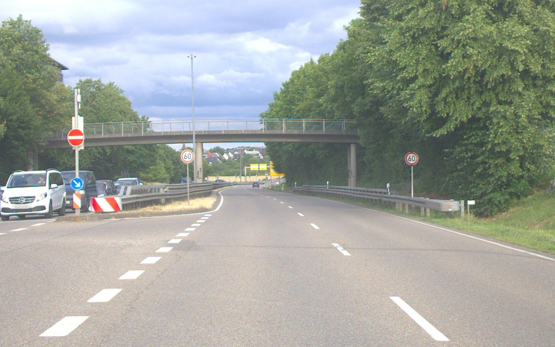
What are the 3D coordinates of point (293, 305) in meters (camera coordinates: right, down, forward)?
(0.19, 1.55, 14.13)

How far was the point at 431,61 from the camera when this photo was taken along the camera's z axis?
4560cm

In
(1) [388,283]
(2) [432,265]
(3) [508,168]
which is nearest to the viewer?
(1) [388,283]

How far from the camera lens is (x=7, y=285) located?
1664 centimetres

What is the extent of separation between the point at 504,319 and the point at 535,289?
130 inches

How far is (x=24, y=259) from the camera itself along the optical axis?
2160cm

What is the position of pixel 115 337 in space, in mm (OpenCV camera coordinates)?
(-1539, 1548, 11340)

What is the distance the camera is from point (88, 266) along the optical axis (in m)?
20.0

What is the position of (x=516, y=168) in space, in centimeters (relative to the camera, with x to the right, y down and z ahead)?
(903, -19, 4518)

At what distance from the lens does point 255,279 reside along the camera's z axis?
56.9 ft

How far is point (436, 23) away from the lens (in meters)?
44.9

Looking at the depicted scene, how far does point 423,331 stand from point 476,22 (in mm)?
33250

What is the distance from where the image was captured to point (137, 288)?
627 inches

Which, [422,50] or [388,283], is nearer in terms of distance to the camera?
[388,283]

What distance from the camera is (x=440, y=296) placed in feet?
50.3

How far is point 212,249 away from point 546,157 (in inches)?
974

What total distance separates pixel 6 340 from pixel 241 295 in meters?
4.52

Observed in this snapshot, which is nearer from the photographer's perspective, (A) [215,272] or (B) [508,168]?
(A) [215,272]

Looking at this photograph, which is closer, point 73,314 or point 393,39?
point 73,314

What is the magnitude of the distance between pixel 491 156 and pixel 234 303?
3248 centimetres

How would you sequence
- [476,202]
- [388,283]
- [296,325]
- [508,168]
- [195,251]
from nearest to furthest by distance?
[296,325] → [388,283] → [195,251] → [508,168] → [476,202]

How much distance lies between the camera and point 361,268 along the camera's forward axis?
65.3 ft

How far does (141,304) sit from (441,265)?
7.85 m
